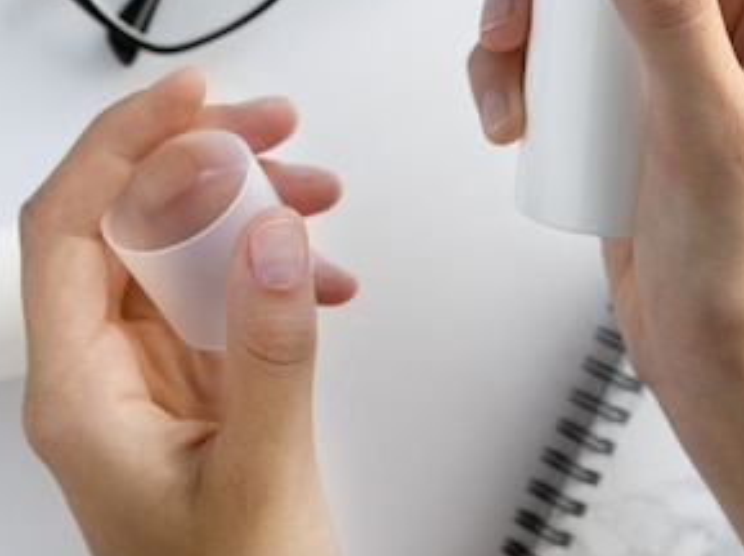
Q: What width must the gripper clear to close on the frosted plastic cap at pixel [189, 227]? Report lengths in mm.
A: I'd estimate 33 millimetres.
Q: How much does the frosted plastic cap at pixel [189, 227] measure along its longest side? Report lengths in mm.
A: Maybe 50 millimetres.
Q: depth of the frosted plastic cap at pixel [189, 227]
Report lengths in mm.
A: Roughly 641 millimetres from the viewpoint.
